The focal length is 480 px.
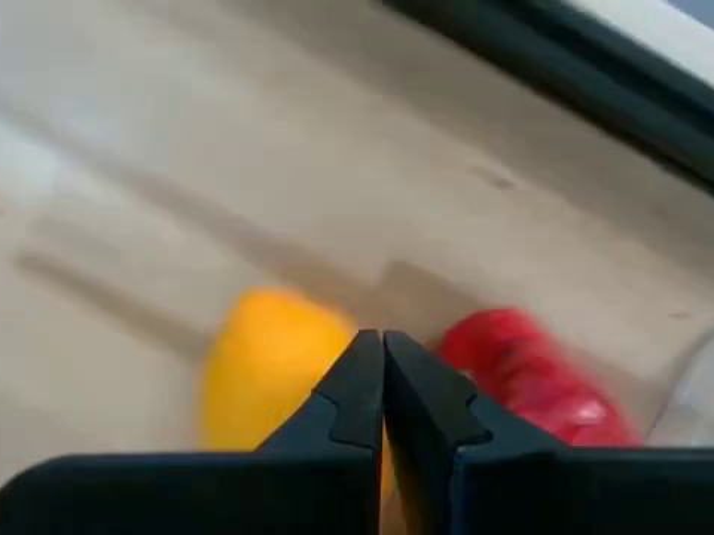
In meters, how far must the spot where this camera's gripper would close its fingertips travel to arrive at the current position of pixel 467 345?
0.052

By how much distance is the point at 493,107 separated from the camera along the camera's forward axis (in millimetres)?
163

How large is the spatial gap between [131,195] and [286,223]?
5.6cm

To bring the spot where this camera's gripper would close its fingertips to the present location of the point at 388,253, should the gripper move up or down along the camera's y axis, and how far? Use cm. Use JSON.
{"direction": "up", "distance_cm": 2.4}

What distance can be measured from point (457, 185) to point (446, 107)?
0.026m

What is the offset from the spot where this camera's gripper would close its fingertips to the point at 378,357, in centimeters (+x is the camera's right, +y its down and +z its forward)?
(-0.3, -0.3, -2.0)

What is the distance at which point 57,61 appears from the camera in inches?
6.39

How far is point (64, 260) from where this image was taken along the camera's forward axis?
0.559 feet

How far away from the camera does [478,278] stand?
0.558 ft

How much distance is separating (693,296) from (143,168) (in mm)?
197

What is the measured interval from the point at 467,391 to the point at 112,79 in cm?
15.8

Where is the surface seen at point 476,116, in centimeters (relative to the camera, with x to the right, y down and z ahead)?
(4.0, -5.1, 16.4)

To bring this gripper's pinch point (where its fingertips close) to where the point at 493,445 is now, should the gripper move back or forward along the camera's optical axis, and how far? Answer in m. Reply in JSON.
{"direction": "back", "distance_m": 0.049}

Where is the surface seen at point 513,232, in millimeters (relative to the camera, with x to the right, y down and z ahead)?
(54, -12, 168)

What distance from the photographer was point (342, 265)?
0.170 meters

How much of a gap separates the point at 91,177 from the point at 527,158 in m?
0.151

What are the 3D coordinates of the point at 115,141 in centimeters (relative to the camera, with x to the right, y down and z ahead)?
(-8.4, -4.4, 16.5)

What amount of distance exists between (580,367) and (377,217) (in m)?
0.090

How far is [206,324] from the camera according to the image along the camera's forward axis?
173mm

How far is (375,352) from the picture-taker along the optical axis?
0.302ft

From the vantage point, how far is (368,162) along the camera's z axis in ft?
0.543

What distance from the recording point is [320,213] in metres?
0.168
